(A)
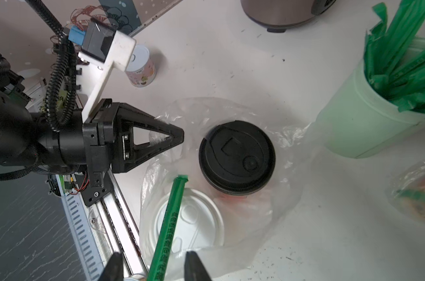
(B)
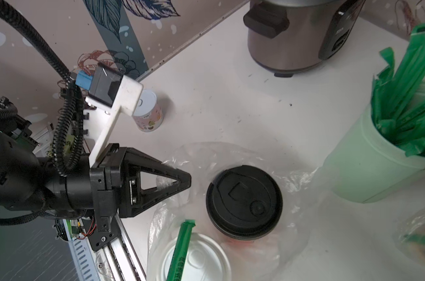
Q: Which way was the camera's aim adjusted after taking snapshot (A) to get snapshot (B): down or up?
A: up
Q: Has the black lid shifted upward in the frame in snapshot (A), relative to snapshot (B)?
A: yes
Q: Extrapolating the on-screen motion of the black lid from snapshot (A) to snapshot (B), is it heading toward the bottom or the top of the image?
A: the bottom
